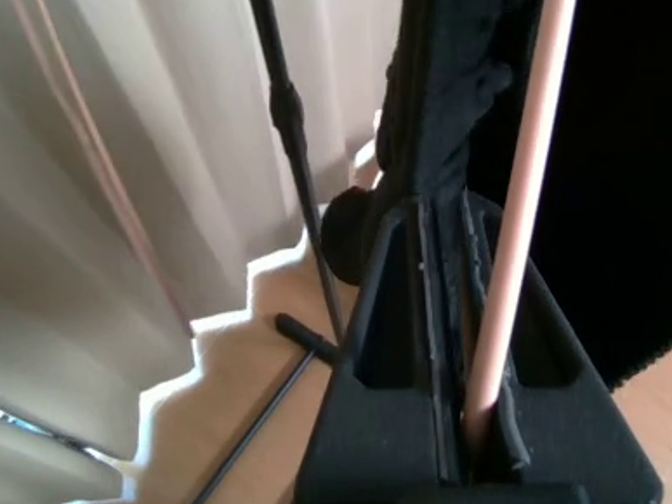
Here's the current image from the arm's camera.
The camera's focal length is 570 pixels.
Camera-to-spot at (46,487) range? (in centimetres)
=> About 100.1 cm.
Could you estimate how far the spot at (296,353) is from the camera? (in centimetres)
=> 126.7 cm from the camera.
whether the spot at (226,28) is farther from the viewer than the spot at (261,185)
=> No
